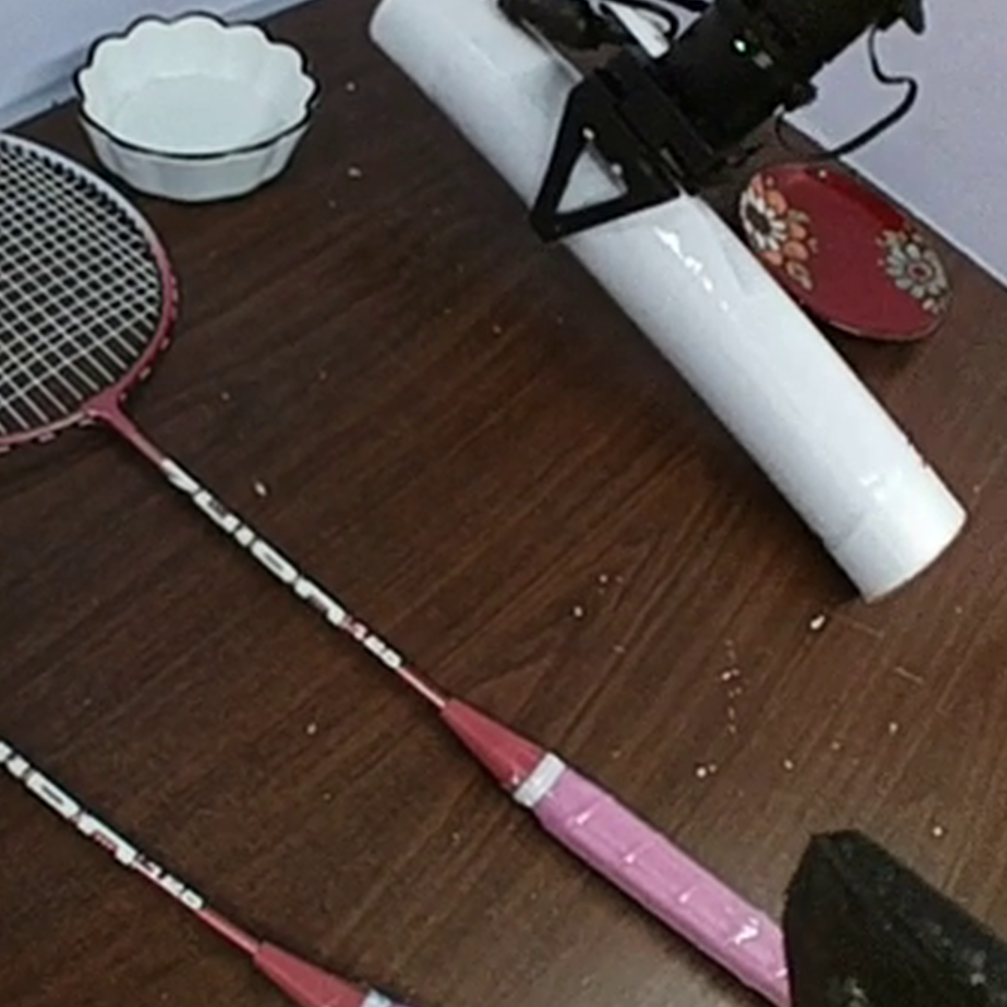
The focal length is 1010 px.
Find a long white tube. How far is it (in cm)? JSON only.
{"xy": [665, 260], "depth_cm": 46.2}
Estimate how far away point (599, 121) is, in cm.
43.3
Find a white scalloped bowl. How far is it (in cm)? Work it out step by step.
Location: (199, 106)
Opposite edges: (79, 108), (311, 108)
Size in the image = 311 - 79 = 232 px
Actual size ≈ 13.3 cm
Depth = focal length × actual size / size in the image = 1010 × 13.3 / 232 = 57.9 cm
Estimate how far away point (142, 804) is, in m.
0.355
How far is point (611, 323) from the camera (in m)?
0.548
